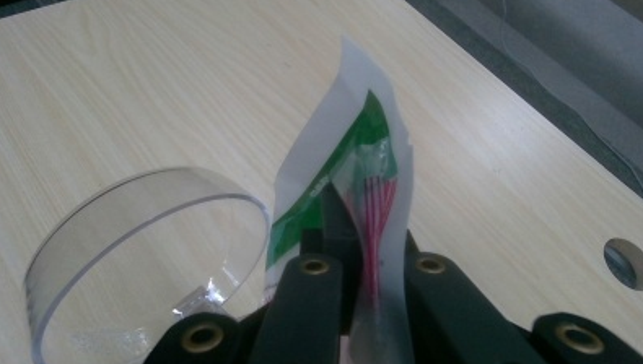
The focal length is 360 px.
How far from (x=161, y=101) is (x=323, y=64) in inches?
6.53

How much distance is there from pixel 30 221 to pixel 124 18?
0.23 m

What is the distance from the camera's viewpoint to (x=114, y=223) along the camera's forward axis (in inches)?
3.51

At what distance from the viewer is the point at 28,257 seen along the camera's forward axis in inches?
9.57

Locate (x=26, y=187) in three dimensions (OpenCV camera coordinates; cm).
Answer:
(-22.5, 0.4, 26.5)

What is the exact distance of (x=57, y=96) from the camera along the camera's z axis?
0.30 metres

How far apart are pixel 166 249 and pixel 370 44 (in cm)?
30.3

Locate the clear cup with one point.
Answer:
(137, 257)

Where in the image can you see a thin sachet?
(363, 174)

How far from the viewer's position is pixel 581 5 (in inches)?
62.67

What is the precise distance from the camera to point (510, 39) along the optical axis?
139.2cm

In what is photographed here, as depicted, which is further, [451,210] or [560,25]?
[560,25]

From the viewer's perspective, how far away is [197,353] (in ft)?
0.17

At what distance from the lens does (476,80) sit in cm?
40.7

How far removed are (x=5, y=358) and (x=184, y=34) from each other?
0.31 metres

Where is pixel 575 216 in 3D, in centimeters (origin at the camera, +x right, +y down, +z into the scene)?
(24.4, 3.4, 34.1)

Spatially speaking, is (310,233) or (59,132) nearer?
(310,233)

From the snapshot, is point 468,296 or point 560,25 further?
point 560,25

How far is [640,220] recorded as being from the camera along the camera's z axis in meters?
0.35
